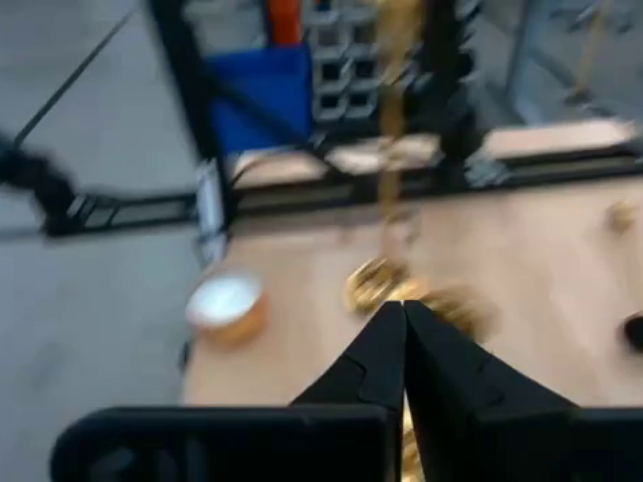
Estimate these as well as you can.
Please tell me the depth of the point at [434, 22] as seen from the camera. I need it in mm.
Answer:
512
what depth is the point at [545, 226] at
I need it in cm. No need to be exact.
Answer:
62
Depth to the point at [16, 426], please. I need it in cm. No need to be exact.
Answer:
132
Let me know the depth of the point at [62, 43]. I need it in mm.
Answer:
3637
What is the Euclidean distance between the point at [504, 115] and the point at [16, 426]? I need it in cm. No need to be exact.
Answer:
264
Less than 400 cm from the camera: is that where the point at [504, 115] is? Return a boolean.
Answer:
true
